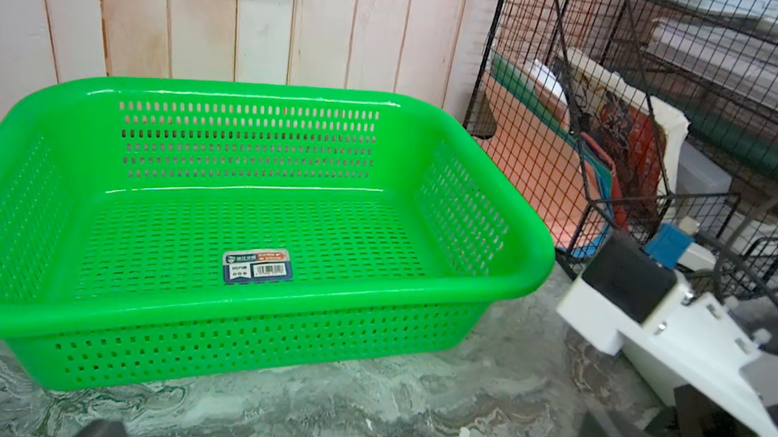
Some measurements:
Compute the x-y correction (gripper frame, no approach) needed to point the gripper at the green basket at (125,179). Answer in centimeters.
21 to the left; 13 down
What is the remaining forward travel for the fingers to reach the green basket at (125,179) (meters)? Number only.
0.32
